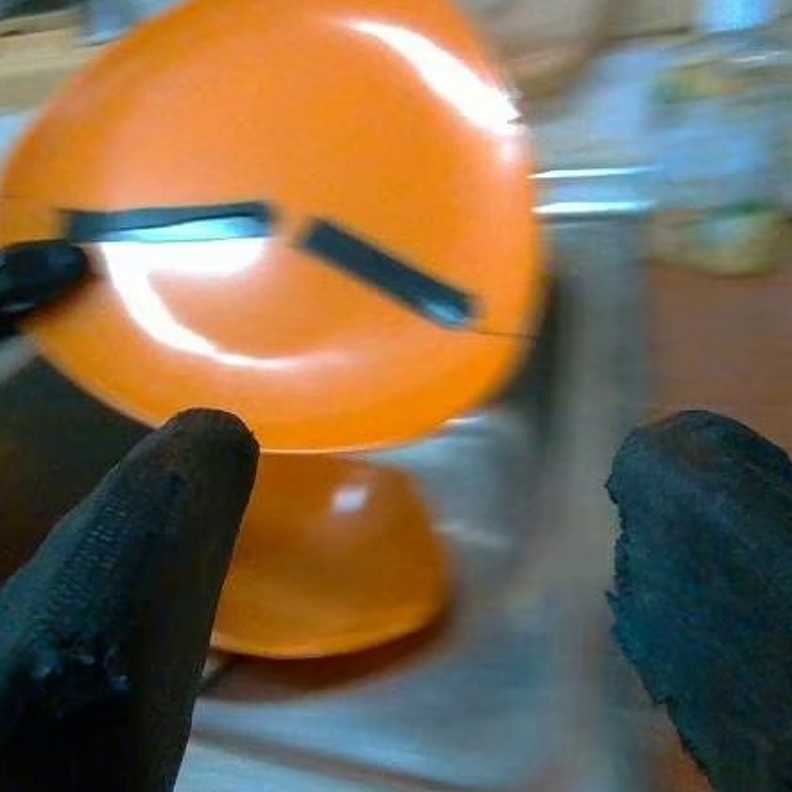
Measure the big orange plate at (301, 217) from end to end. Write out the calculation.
Real span ≈ 21.2 cm
Endpoints: (28, 327), (523, 129)
Span in the image = √((523 − 28)² + (327 − 129)²) = 533 px
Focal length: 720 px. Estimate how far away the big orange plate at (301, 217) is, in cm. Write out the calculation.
Depth = focal length × real span ÷ span in the image = 720 × 21.2 ÷ 533 = 28.6 cm
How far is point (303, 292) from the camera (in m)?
0.294
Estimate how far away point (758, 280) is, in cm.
40.2
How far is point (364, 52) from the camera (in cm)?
30.9
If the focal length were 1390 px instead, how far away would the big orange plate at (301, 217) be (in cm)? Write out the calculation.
Depth = focal length × real span ÷ span in the image = 1390 × 21.2 ÷ 533 = 55.3 cm
